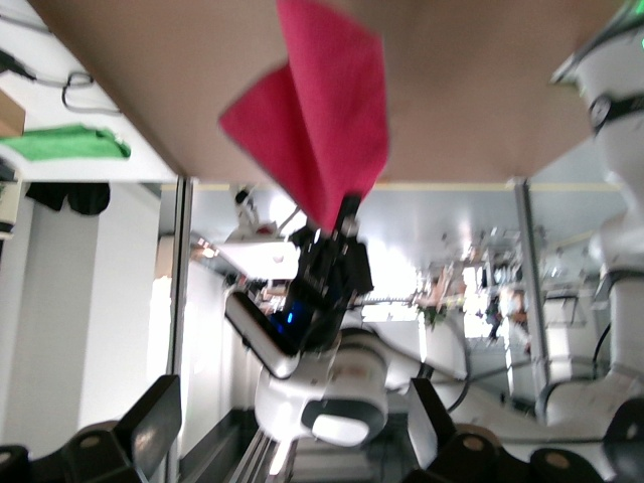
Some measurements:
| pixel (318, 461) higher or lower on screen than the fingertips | lower |
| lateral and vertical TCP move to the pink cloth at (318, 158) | 0.01 m right; 0.12 m up |
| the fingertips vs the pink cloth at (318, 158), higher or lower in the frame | lower |
